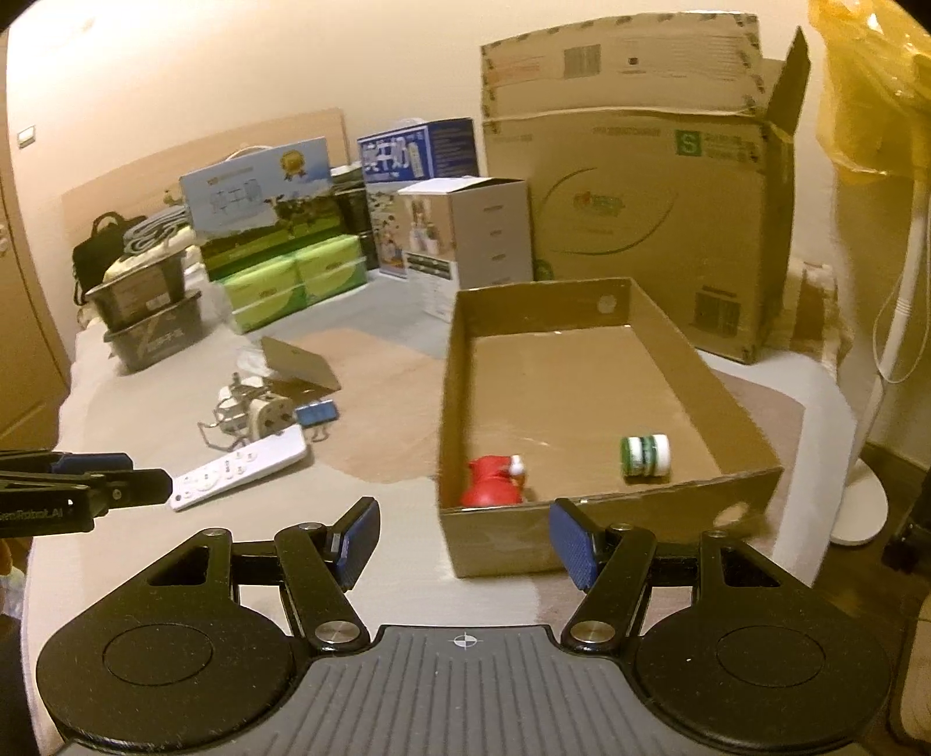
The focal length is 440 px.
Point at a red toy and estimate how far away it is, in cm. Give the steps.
Pixel: (496, 478)
Endpoints: (472, 481), (523, 481)
Size in pixels = 523 - 472 = 51 px
Real size ≈ 3.3 cm
Distance from the camera = focal length · real size / size in pixels = 440 · 3.3 / 51 = 28.5 cm
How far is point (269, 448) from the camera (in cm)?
36.2
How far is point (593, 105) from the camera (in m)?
0.401
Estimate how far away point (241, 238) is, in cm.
64.5
